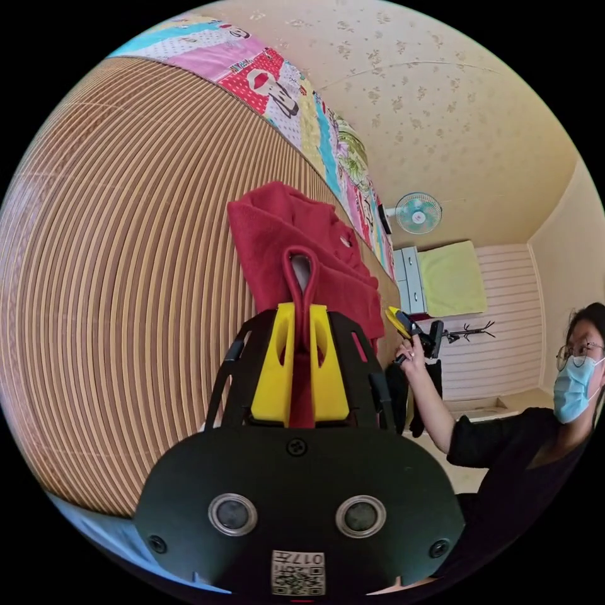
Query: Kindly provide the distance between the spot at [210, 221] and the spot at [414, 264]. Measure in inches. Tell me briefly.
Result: The estimated distance from the spot at [414, 264] to the spot at [210, 221] is 85.8 in.
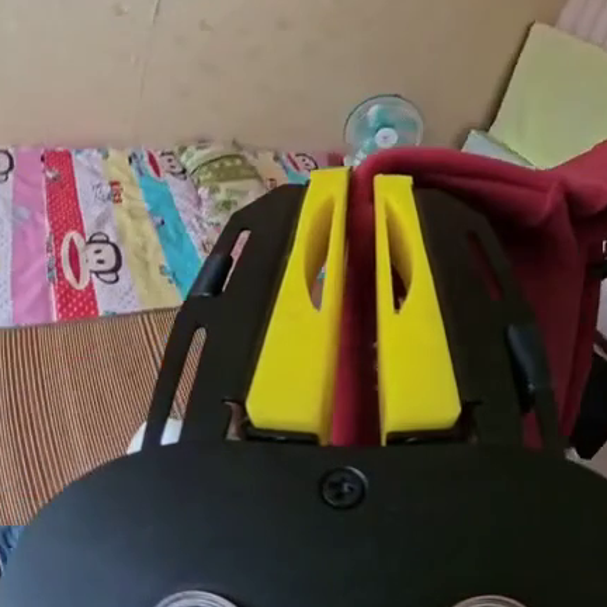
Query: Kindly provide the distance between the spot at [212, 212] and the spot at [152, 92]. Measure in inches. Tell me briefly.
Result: The estimated distance from the spot at [152, 92] to the spot at [212, 212] is 17.5 in.
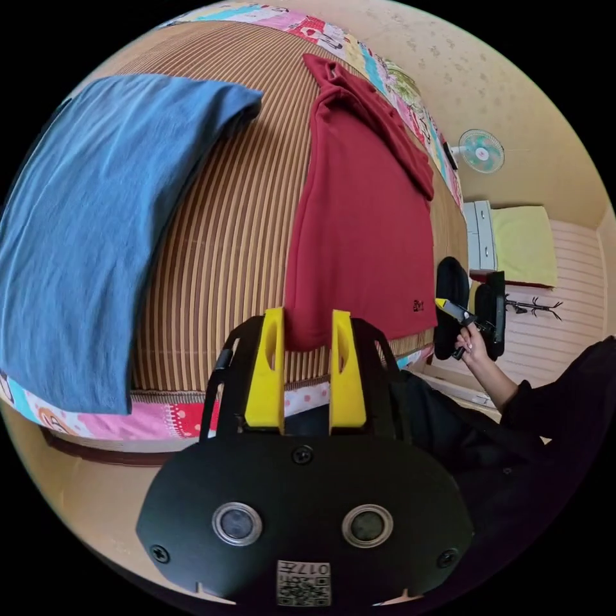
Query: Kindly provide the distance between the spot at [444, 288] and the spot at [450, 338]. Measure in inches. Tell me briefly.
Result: The estimated distance from the spot at [450, 338] to the spot at [444, 288] is 5.7 in.
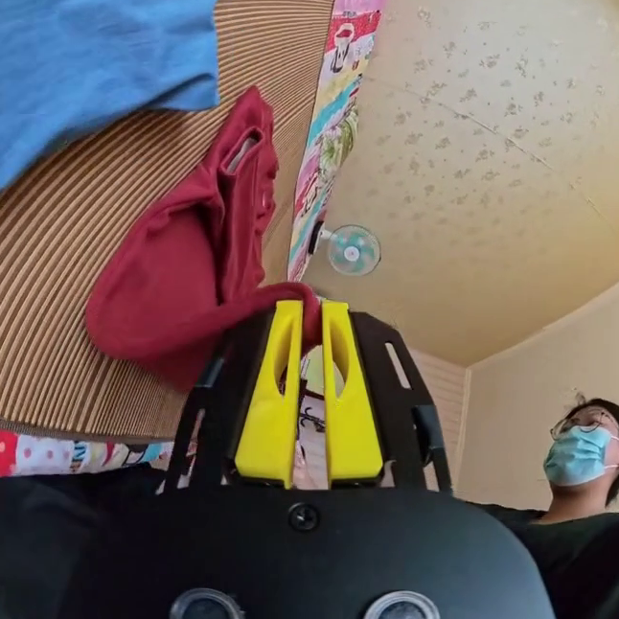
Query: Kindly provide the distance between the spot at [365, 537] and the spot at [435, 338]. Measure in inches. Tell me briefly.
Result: The estimated distance from the spot at [435, 338] to the spot at [365, 537] is 115.1 in.
